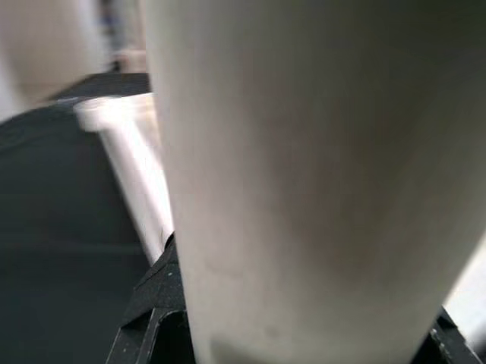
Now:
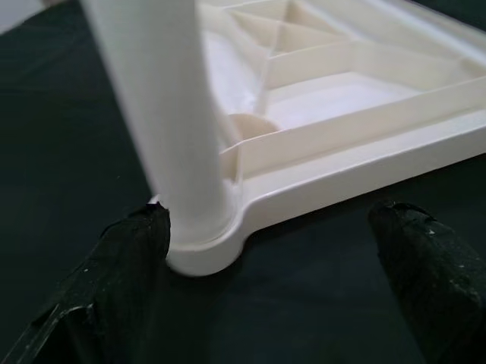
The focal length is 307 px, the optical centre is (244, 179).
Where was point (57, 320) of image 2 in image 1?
on the gripper
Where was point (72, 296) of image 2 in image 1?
on the gripper
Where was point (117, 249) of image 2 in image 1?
on the gripper
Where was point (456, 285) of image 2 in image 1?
on the gripper
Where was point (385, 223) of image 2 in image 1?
on the gripper
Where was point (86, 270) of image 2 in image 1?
on the gripper
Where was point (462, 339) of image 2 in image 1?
on the gripper
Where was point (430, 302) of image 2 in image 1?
on the gripper
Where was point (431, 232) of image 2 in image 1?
on the gripper
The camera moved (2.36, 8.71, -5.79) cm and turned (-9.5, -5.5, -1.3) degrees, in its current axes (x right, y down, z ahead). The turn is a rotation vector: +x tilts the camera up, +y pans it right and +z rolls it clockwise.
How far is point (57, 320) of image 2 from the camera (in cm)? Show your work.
In image 1: it moves with the camera, so can't triangulate
Depth ≈ 5.4 cm
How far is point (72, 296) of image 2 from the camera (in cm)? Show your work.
In image 1: it moves with the camera, so can't triangulate
Depth ≈ 5.8 cm
